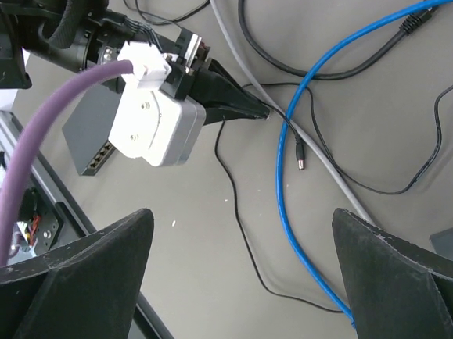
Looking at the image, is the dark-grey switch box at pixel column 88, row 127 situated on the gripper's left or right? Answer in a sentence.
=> For the dark-grey switch box at pixel column 88, row 127, it's left.
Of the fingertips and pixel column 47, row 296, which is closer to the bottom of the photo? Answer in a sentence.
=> Pixel column 47, row 296 is closer to the bottom edge than the fingertips.
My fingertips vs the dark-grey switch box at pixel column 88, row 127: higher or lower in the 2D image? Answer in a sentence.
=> In the 2D image, the fingertips appear lower than the dark-grey switch box at pixel column 88, row 127.
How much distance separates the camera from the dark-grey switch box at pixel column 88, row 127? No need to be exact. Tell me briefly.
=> It's roughly 473 mm from the lens.
